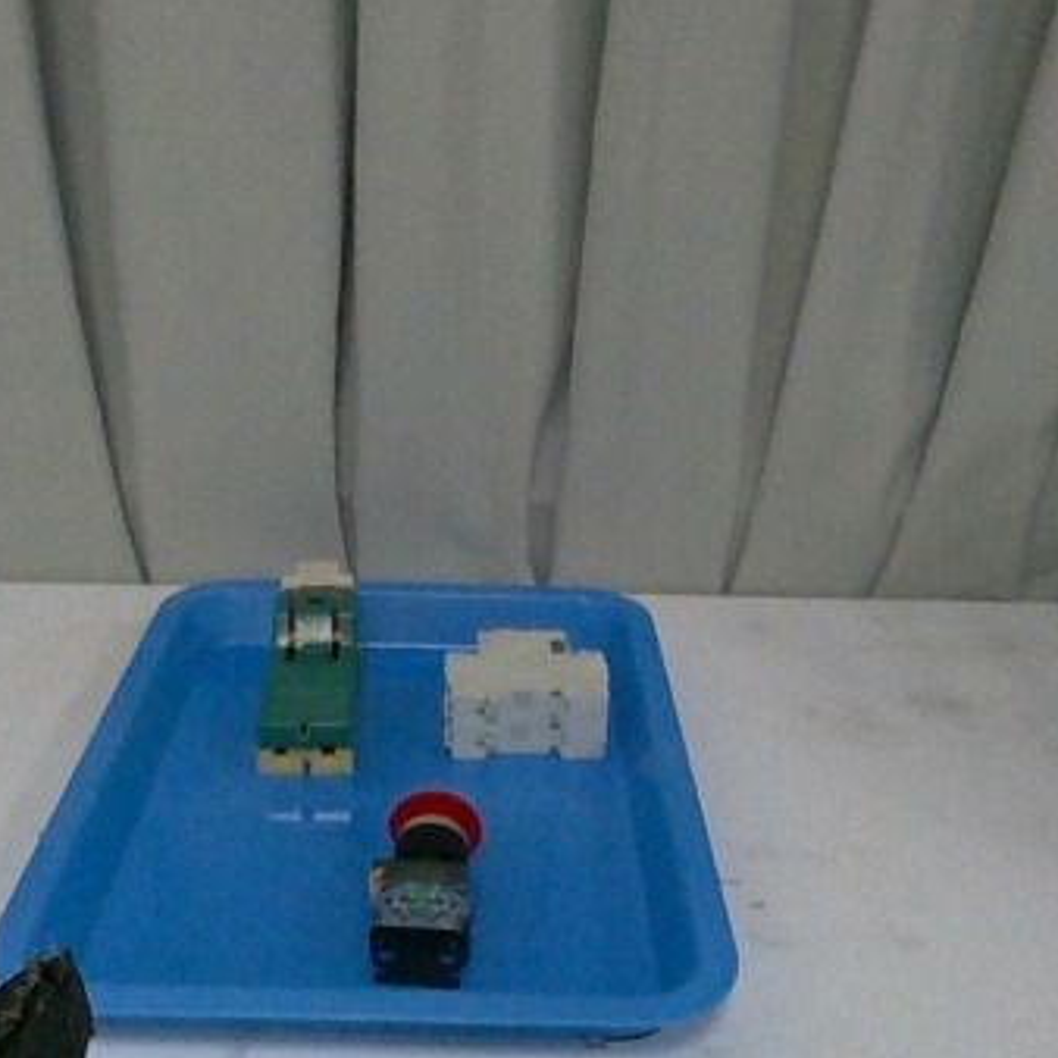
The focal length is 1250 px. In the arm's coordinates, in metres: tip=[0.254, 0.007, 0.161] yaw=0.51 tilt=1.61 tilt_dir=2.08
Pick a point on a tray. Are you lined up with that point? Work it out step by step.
Tray: pixel (214, 884)
Going straight down, the gripper lands: below the picture
Error right in the picture ≈ -0.105 m
Error up in the picture ≈ 0.346 m
Picture right, in the arm's axes = (cos(yaw), sin(yaw)) = (cos(0.51), sin(0.51)) = (0.873, 0.488)
Picture up, in the arm's axes = (-sin(yaw), cos(yaw)) = (-0.488, 0.873)
Move = error right · picture right + error up · picture up = -0.105 · (0.873, 0.488) + 0.346 · (-0.488, 0.873) = (-0.261, 0.251) m
Target = tip + move = (0.254, 0.007) + (-0.261, 0.251) = (-0.007, 0.258) m
Length of the move = √((-0.261)² + 0.251²) = 0.362 m
Lined up (within 0.02 m)? 0.362 ≥ 0.02, so no
